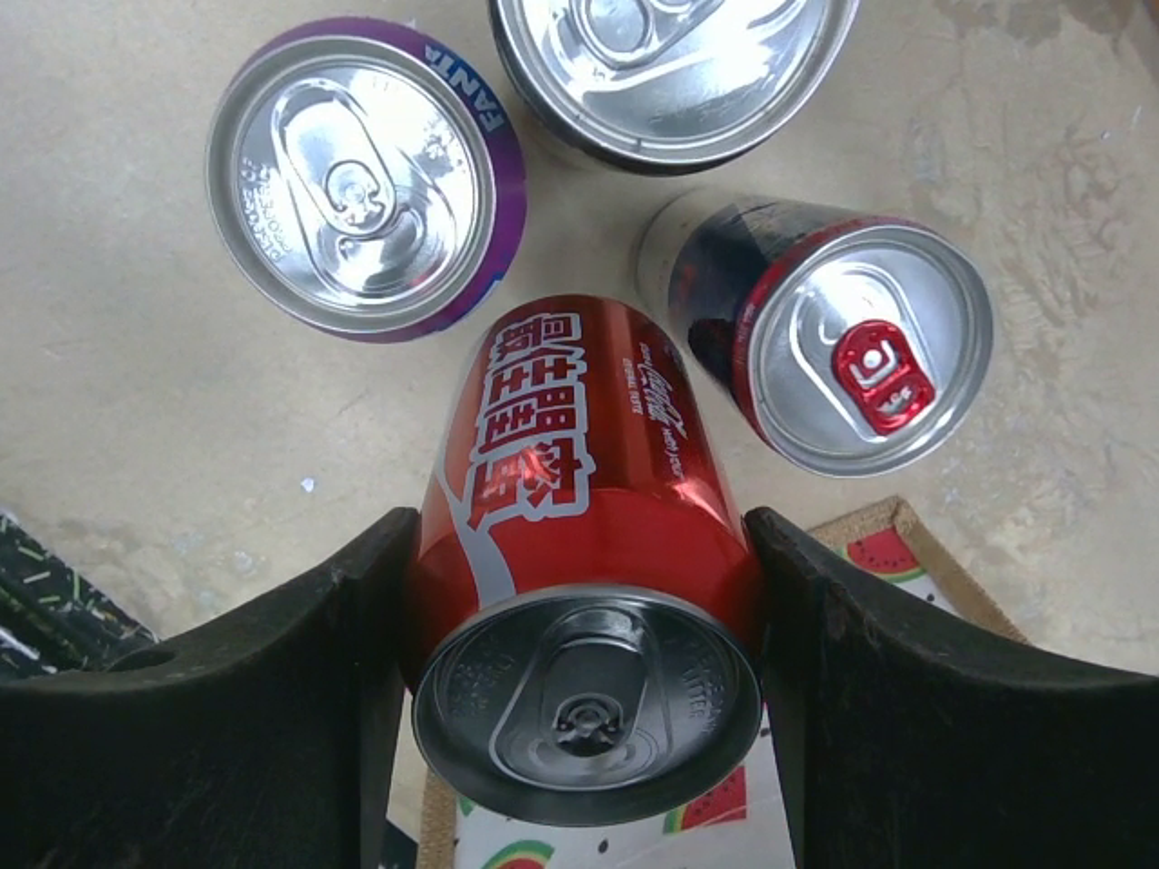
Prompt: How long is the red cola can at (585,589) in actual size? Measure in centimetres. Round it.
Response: about 11cm

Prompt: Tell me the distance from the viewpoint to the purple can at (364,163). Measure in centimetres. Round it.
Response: about 13cm

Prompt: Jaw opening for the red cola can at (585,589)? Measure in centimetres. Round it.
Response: about 5cm

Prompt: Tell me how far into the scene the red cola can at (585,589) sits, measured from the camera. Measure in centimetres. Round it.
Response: about 10cm

